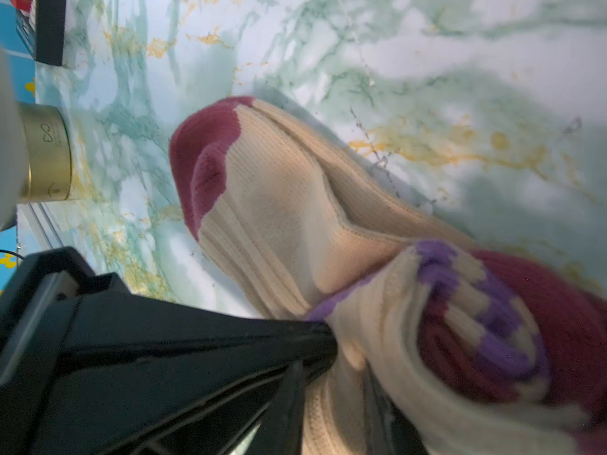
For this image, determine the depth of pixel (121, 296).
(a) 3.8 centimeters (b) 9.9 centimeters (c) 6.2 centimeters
b
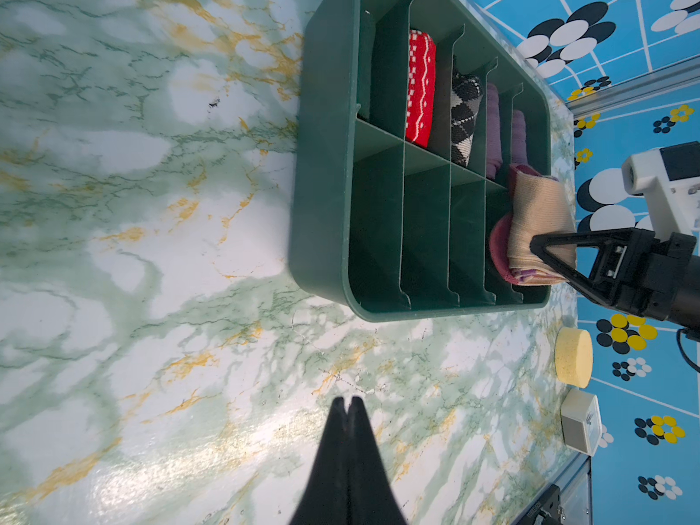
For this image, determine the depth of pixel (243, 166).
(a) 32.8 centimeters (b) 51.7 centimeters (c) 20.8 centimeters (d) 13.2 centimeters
c
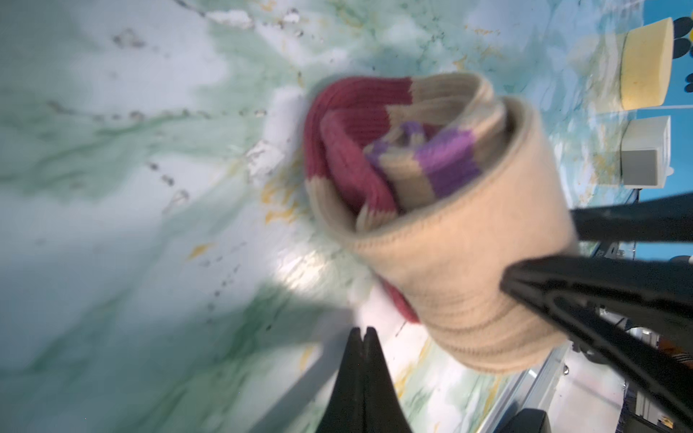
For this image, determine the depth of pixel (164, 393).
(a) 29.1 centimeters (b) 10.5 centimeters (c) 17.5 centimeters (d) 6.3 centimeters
d
